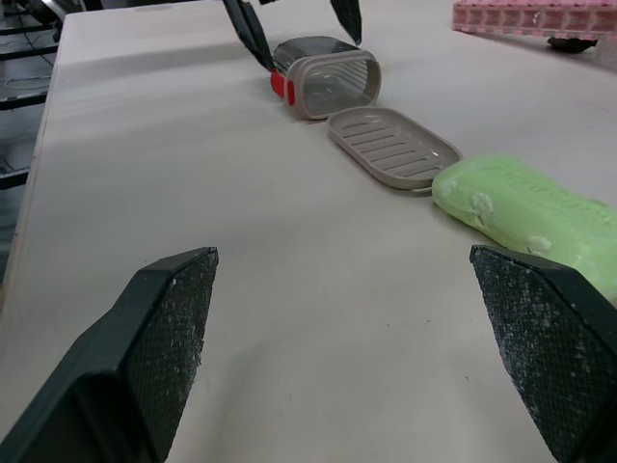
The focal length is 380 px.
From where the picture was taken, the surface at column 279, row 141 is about 0.239 m away.
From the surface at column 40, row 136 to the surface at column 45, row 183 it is 0.072 m.
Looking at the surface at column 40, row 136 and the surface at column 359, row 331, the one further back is the surface at column 40, row 136.
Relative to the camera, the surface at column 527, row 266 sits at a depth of 0.078 m.
